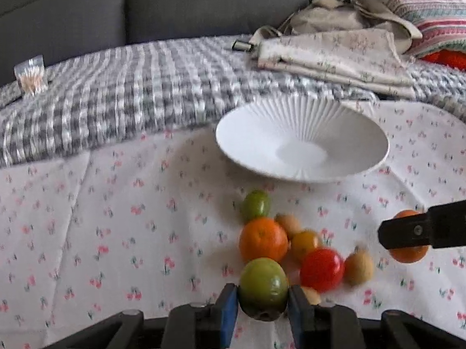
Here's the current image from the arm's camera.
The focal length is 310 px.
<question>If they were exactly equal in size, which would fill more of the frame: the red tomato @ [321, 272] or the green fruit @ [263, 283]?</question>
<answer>the green fruit</answer>
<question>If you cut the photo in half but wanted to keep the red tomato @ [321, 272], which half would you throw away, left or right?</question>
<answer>left</answer>
